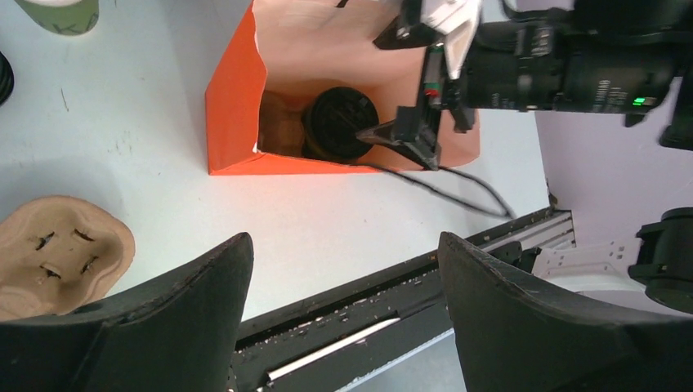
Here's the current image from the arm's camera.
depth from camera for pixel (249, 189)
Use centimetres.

It's roughly 49.1cm from the lens.

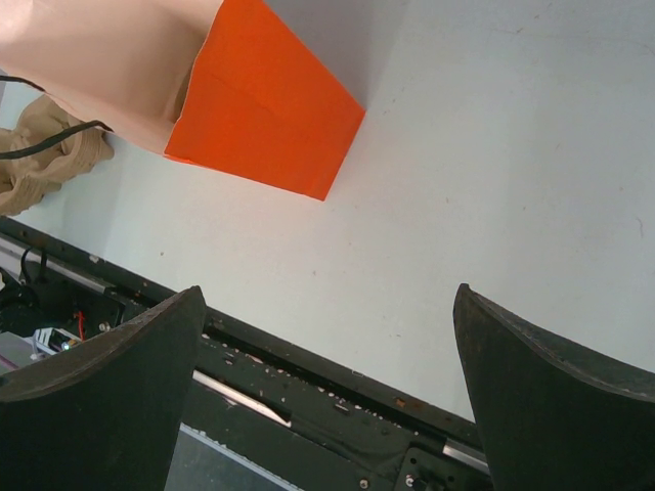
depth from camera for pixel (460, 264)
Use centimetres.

It's roughly 45.9cm from the lens.

